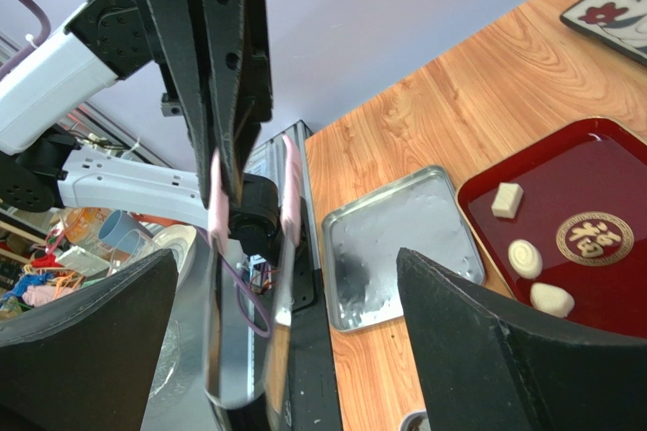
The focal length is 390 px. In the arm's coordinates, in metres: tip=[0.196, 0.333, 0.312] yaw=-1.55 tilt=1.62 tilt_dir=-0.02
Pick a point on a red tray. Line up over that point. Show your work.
Red tray: at (597, 178)
Going straight down, the gripper lands at: (489, 429)
Offset right in the picture ≈ 0.171 m
Offset up in the picture ≈ 0.194 m
Picture right, in the arm's axes = (cos(yaw), sin(yaw)) = (cos(-1.55), sin(-1.55)) = (0.021, -1.000)
Picture up, in the arm's axes = (-sin(yaw), cos(yaw)) = (1.000, 0.021)
Move = offset right * picture right + offset up * picture up = 0.171 * (0.021, -1.000) + 0.194 * (1.000, 0.021) = (0.198, -0.167) m
New position = tip + move = (0.196, 0.333) + (0.198, -0.167) = (0.394, 0.166) m
Length of the move = sqrt(0.198^2 + (-0.167)^2) = 0.259 m
Already lined up (within 0.02 m)? 0.259 >= 0.02, so no
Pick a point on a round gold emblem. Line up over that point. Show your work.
Round gold emblem: at (594, 236)
Going straight down, the gripper lands at: (489, 429)
Offset right in the picture ≈ 0.142 m
Offset up in the picture ≈ 0.137 m
Picture right, in the arm's axes = (cos(yaw), sin(yaw)) = (cos(-1.55), sin(-1.55)) = (0.021, -1.000)
Picture up, in the arm's axes = (-sin(yaw), cos(yaw)) = (1.000, 0.021)
Move = offset right * picture right + offset up * picture up = 0.142 * (0.021, -1.000) + 0.137 * (1.000, 0.021) = (0.140, -0.139) m
New position = tip + move = (0.196, 0.333) + (0.140, -0.139) = (0.336, 0.194) m
Length of the move = sqrt(0.140^2 + (-0.139)^2) = 0.197 m
Already lined up (within 0.02 m)? 0.197 >= 0.02, so no
